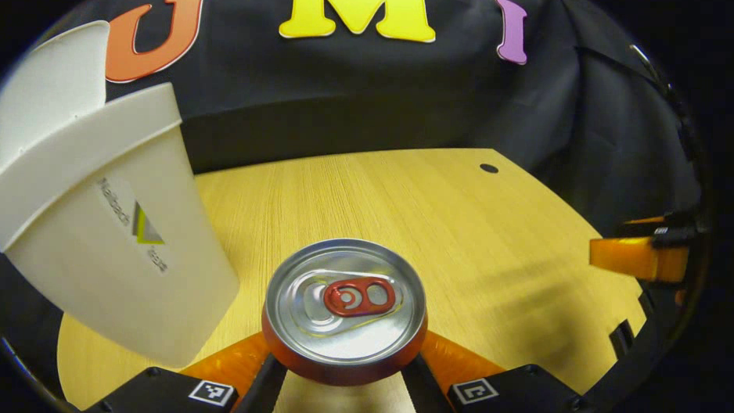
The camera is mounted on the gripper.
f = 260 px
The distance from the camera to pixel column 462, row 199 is 50.0 centimeters.
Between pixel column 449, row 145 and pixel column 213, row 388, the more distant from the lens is pixel column 449, row 145.
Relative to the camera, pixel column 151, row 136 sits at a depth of 12.8 centimeters.
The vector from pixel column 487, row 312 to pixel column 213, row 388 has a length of 30.9 centimeters.
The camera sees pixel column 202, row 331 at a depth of 20.7 centimeters.
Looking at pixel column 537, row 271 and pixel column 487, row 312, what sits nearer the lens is pixel column 487, row 312.
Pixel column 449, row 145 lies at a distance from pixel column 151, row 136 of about 64.9 centimeters.
